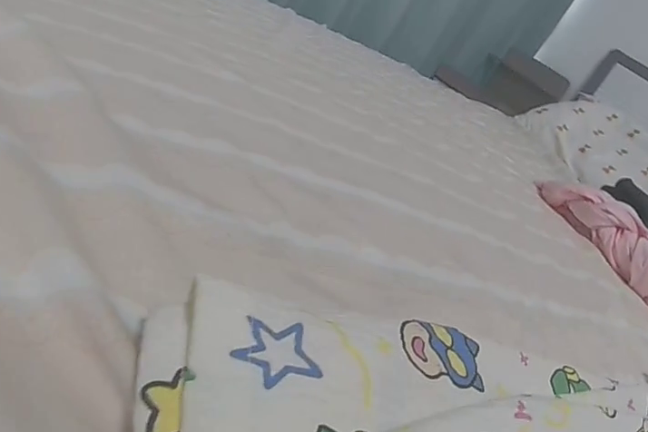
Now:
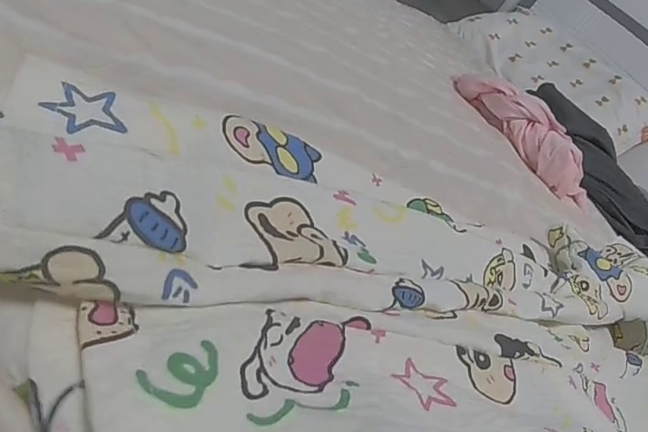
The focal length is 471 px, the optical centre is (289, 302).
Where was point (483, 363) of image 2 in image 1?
out of view
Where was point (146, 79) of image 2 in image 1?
[294, 260]
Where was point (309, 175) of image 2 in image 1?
[475, 377]
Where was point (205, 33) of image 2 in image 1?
[328, 182]
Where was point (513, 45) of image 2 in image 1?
[581, 136]
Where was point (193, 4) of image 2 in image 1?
[307, 143]
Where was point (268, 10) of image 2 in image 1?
[371, 139]
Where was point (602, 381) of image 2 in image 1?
out of view
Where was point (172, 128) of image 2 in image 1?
[362, 363]
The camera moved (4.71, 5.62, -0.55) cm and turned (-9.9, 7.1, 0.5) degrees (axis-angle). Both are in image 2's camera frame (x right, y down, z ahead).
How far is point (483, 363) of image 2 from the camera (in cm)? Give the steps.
Match in image 1: out of view, so can't triangulate
Depth ≈ 19.2 cm
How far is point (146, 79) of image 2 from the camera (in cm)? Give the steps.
Match in image 1: (294, 260)
Lens distortion: too large to triangulate
Depth ≈ 22.4 cm
